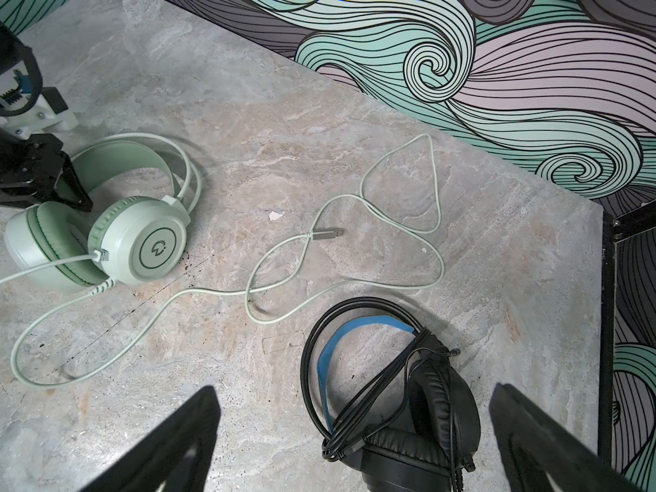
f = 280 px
Is the point at 92,476 more in the foreground than the point at 334,123? Answer: yes
Find the depth of the point at 180,394. I need it in centimetres. Tell me briefly. Answer: That's 36.1 centimetres.
Estimate how far from the lens the point at 380,447 is. I need it in centimetres. Tell me briefly. Answer: Close to 27.7 centimetres.
Between the point at 527,263 and the point at 399,136, which is at greater depth? Tell me briefly. Answer: I'd go with the point at 399,136.
What's the depth to the point at 571,385? I need it in centimetres. Tell me briefly. Answer: That's 38.3 centimetres.
